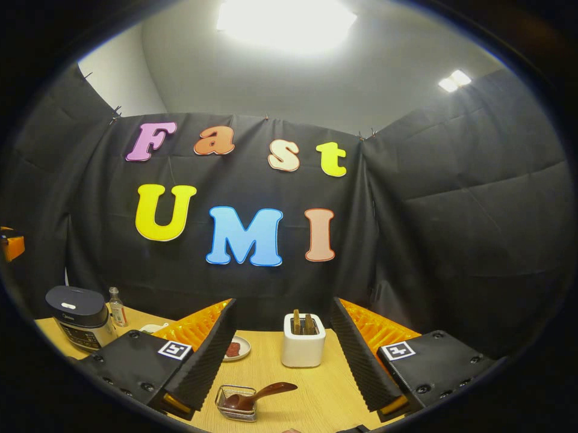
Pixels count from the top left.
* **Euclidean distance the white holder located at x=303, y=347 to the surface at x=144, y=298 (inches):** 33.2
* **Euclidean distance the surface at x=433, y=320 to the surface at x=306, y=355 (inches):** 23.8
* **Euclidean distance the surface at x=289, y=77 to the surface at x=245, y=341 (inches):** 100.3
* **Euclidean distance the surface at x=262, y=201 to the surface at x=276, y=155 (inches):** 13.5
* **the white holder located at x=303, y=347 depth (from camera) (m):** 0.420
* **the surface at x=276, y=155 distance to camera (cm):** 110.6
